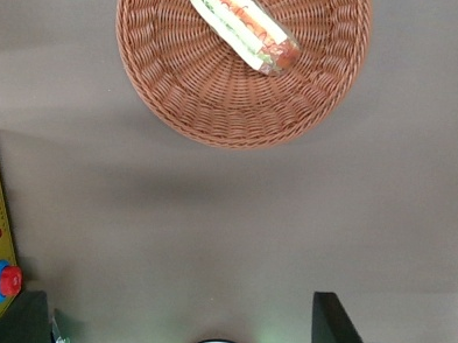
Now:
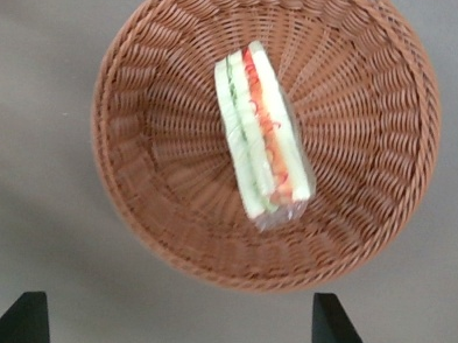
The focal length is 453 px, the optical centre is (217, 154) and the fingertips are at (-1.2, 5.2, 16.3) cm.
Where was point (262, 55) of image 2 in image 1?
out of view
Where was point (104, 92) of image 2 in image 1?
[128, 53]
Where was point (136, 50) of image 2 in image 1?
[134, 15]
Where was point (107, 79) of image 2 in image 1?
[125, 44]
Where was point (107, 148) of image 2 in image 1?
[149, 90]
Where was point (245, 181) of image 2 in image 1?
[242, 50]
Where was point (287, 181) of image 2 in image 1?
[268, 35]
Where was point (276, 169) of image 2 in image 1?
[258, 32]
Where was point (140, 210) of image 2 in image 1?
[191, 122]
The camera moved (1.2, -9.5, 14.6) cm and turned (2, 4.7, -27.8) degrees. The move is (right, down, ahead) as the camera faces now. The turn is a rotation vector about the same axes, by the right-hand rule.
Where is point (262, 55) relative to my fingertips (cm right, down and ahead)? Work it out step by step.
Same point in image 1: out of view, so can't triangulate
Estimated depth ≈ 37.1 cm
Right of the camera = (x - centre x) · depth / focal length = (262 - 217) · 37.1 / 453 = 3.7 cm
Down from the camera = (y - centre y) · depth / focal length = (55 - 154) · 37.1 / 453 = -8.1 cm
From the fingertips = (right, down, depth) - fingertips = (3.7, -8.1, 37.1) - (-1.2, 5.2, 16.3) = (4.9, -13.3, 20.8) cm
Between the fingers? no
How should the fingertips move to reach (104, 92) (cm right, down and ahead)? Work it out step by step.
Same point in image 1: (128, 53)
Lens distortion: small
Without the rotation = (128, 53) rotated by (-2, -4.7, 27.8) degrees = (146, 29)
Disparity in y = 29 - 92 = -63 px
Pixels from centre = 29 - 154 = -125 px
Depth = (focal length · move down - pixels from centre · move ahead) / disparity = (453 · (-9.5) - (-125) · 14.6) / (-63) = (-4303.5 - (-1825)) / (-63) = -2478.5 / (-63) = 39.3 cm
Right of the camera = (x - centre x) · depth / focal length = (104 - 217) · 39.3 / 453 = -9.8 cm
Down from the camera = (y - centre y) · depth / focal length = (92 - 154) · 39.3 / 453 = -5.4 cm
From the fingertips = (right, down, depth) - fingertips = (-9.8, -5.4, 39.3) - (-1.2, 5.2, 16.3) = (-8.6, -10.6, 23.0) cm
Between the fingers? no
